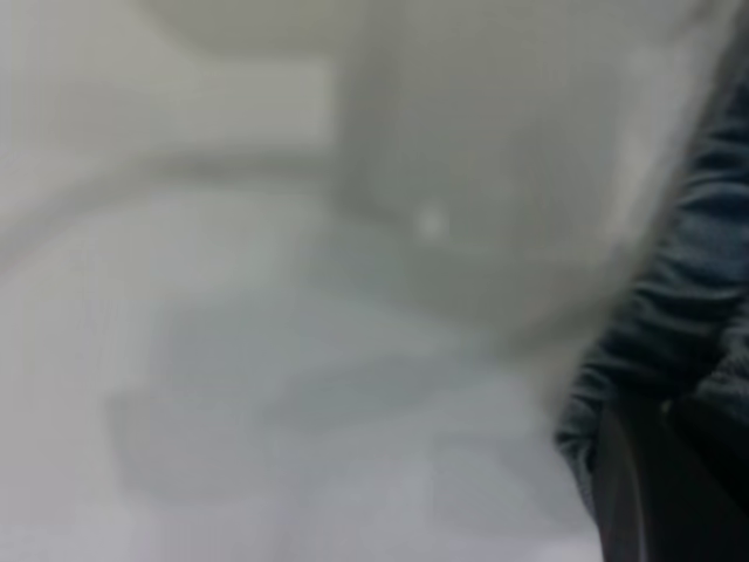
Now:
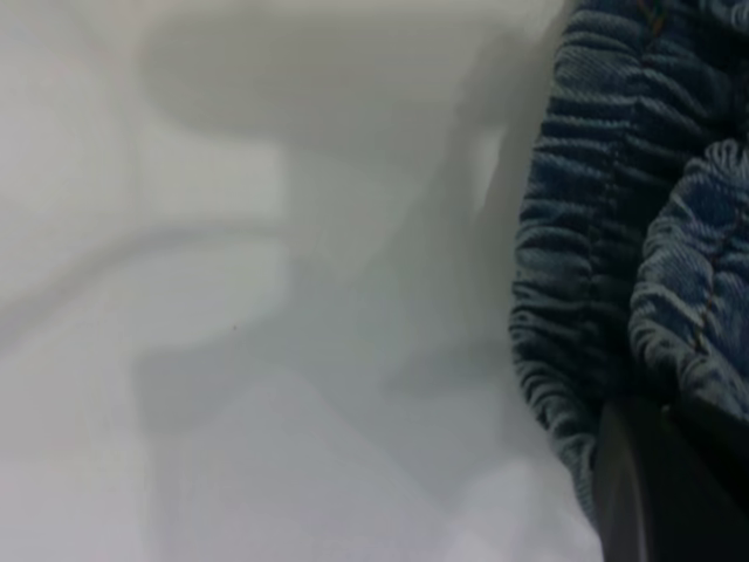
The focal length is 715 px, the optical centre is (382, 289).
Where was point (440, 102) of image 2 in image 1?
out of view
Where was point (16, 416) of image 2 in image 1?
out of view
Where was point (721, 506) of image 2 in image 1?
on the gripper
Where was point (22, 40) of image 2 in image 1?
out of view
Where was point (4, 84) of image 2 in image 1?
out of view
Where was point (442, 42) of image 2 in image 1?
out of view
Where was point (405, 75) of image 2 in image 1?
out of view
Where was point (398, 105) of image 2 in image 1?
out of view
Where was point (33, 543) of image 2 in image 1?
out of view
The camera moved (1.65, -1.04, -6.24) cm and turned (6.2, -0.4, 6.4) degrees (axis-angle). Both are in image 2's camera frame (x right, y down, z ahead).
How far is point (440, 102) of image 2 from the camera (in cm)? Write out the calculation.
Same point in image 1: out of view, so can't triangulate
Estimated depth ≈ 26.9 cm
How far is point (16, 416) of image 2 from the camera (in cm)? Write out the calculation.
Same point in image 1: out of view, so can't triangulate
Estimated depth ≈ 25.9 cm
